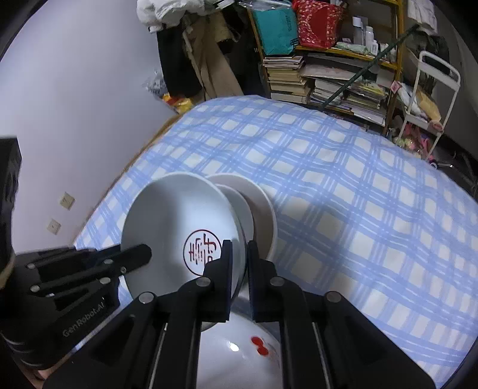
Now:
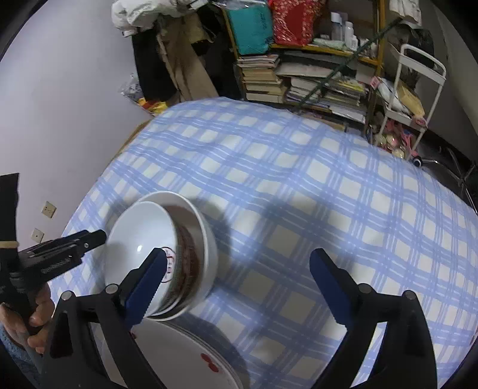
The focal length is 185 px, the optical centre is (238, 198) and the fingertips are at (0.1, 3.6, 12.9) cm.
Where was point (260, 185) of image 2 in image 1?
[305, 176]
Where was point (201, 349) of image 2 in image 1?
[253, 332]
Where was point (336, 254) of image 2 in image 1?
[373, 239]
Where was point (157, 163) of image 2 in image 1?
[199, 153]
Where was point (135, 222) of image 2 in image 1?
[191, 203]
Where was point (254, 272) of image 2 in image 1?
[305, 253]
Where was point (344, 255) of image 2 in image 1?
[379, 240]
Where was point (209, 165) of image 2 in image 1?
[254, 157]
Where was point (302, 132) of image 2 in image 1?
[337, 131]
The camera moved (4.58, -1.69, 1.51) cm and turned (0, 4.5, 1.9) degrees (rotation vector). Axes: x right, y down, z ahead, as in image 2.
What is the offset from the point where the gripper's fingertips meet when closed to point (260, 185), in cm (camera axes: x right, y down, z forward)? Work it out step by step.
Same point in image 1: (305, 176)
Lens distortion: too large to triangulate
Depth ≈ 23.9 cm
Right of the camera = (x - centre x) * depth / focal length = (260 - 238) * 23.9 / 185 = 2.8 cm
Down from the camera = (y - centre y) * depth / focal length = (185 - 198) * 23.9 / 185 = -1.7 cm
Offset = (right, down, depth) - fingertips = (2.8, -1.7, 23.9) - (0.1, 3.6, 12.9) = (2.7, -5.3, 11.0) cm
Between the fingers? no
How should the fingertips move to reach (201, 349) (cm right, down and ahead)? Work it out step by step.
Same point in image 1: (253, 332)
Lens distortion: too large to triangulate
Depth ≈ 13.6 cm
Right of the camera ≈ -3.7 cm
Down from the camera ≈ 15.0 cm
Offset = (right, down, depth) - fingertips = (-3.7, 15.0, 13.6) - (0.1, 3.6, 12.9) = (-3.8, 11.4, 0.7) cm
Between the fingers? no
